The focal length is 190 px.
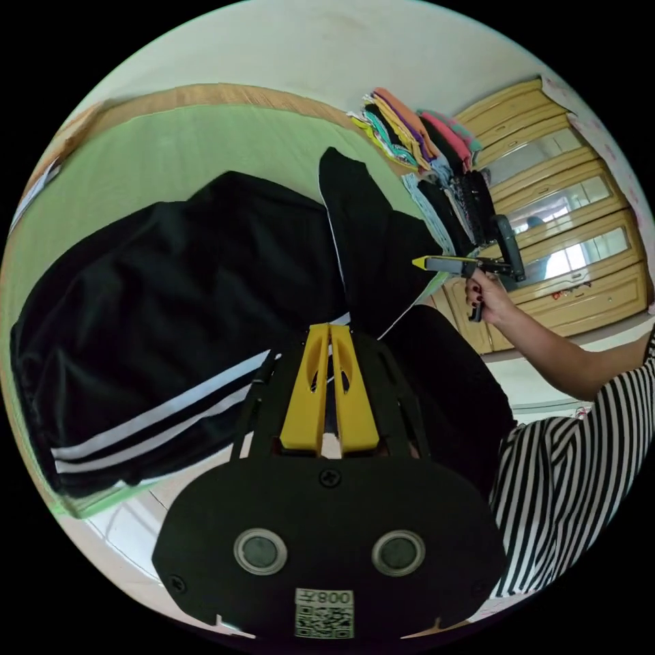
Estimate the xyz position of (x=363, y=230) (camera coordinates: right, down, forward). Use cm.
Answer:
(7.0, -22.3, 38.0)

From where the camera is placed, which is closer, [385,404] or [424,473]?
[424,473]

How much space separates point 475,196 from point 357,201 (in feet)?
2.999

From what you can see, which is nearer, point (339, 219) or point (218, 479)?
point (218, 479)

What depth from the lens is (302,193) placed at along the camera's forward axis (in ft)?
1.115

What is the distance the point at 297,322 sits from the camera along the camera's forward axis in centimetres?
27.7

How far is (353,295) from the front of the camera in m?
0.329

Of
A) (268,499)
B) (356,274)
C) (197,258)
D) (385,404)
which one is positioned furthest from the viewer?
(356,274)

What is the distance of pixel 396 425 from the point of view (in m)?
0.067

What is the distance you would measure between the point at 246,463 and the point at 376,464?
0.133ft

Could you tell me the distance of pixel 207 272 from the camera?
0.723ft

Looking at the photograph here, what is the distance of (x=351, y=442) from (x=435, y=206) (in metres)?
0.934

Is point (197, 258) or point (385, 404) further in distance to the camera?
point (197, 258)

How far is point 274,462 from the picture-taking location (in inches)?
1.98

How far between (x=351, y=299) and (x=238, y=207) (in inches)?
9.91

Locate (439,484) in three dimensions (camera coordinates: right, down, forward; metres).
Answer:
(0.033, 0.046, 0.042)

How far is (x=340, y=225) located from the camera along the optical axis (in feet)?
1.132

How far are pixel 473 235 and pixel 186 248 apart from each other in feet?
4.197

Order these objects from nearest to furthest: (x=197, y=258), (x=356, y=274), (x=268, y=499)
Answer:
(x=268, y=499) → (x=197, y=258) → (x=356, y=274)

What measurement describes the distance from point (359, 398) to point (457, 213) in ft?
4.060

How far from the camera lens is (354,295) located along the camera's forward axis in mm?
331

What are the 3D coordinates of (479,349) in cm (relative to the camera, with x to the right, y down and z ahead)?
(141.2, 15.1, 149.4)

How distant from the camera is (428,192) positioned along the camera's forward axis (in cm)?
62.8
